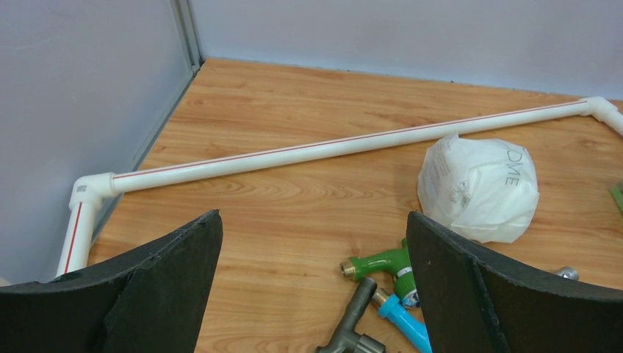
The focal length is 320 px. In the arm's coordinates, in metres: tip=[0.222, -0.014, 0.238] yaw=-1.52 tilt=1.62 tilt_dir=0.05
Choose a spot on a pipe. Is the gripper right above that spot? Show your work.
Pipe: at (106, 184)
Where the gripper would land: (304, 348)
Gap right in the picture: about -0.260 m
Gap up in the picture: about 0.181 m
Picture right, in the arm's axes = (cos(yaw), sin(yaw)) = (cos(-1.52), sin(-1.52)) = (0.051, -0.999)
Picture up, in the arm's axes = (-sin(yaw), cos(yaw)) = (0.999, 0.051)
Move = gap right * picture right + gap up * picture up = -0.260 * (0.051, -0.999) + 0.181 * (0.999, 0.051) = (0.168, 0.269) m
Target = tip + move = (0.222, -0.014) + (0.168, 0.269) = (0.390, 0.255) m
Length of the move = sqrt(0.168^2 + 0.269^2) = 0.317 m
Lined up (within 0.02 m)? 0.317 >= 0.02, so no
